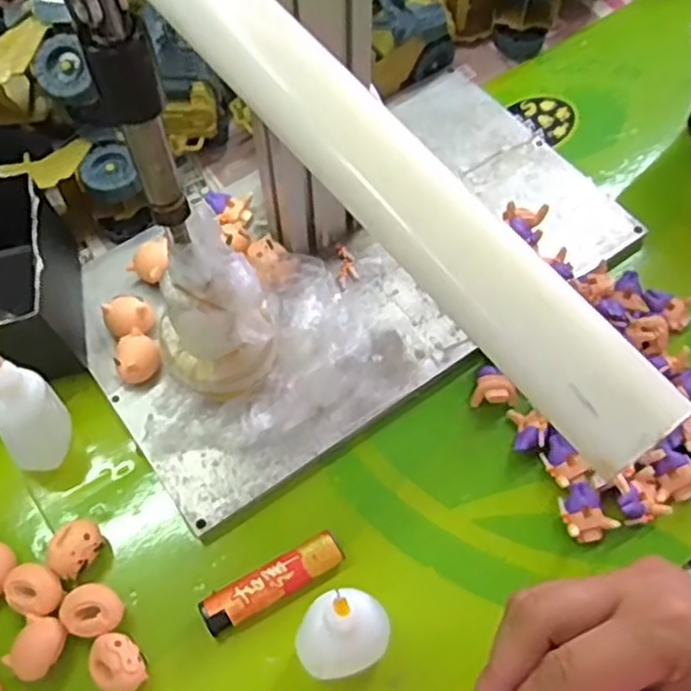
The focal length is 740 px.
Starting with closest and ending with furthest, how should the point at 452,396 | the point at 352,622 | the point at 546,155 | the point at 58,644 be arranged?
the point at 352,622 < the point at 58,644 < the point at 452,396 < the point at 546,155

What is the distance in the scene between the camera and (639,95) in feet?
1.903

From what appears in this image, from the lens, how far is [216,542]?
0.407 metres

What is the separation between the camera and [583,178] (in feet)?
1.745

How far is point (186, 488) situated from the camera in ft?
1.354

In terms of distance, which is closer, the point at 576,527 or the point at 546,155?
the point at 576,527

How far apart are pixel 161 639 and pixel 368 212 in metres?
0.305

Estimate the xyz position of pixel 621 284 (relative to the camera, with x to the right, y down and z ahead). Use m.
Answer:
(0.176, -0.038, 0.476)

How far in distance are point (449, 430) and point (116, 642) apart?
21.9cm

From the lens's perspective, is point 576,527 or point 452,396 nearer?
point 576,527

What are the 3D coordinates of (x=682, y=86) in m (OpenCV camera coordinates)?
(0.255, -0.195, 0.576)

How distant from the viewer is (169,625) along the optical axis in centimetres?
37.9

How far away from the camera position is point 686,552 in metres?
0.404

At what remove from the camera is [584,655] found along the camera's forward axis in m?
0.260

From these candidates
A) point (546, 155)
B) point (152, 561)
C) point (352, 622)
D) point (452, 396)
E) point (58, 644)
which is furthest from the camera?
point (546, 155)

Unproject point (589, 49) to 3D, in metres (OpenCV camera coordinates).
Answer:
(0.193, -0.234, 0.604)

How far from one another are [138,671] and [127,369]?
0.168m

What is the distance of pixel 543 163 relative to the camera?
1.750 feet

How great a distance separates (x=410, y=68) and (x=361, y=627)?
41.0cm

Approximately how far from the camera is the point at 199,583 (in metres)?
0.392

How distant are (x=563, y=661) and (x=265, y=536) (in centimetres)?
19.3

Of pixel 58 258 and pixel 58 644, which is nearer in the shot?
pixel 58 644

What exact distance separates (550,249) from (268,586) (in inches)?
11.04
